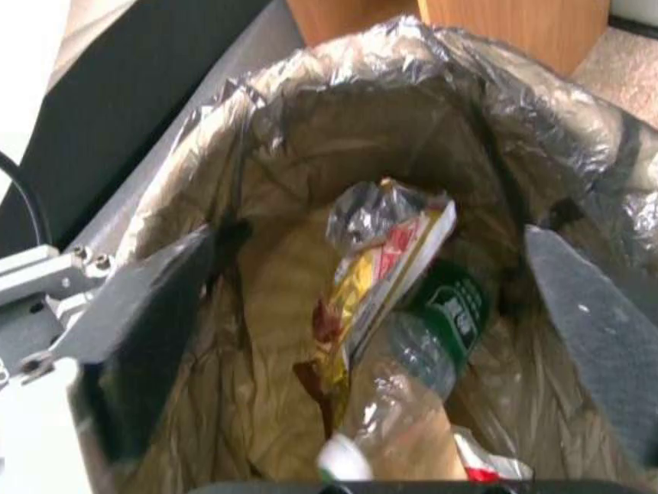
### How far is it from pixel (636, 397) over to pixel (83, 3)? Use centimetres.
50.2 centimetres.

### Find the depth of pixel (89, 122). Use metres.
0.465 metres.

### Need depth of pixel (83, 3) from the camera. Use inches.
15.4 inches.

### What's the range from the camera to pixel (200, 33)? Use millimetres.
501 millimetres.

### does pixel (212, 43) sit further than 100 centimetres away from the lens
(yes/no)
No.

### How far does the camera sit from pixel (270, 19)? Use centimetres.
55.1 centimetres.

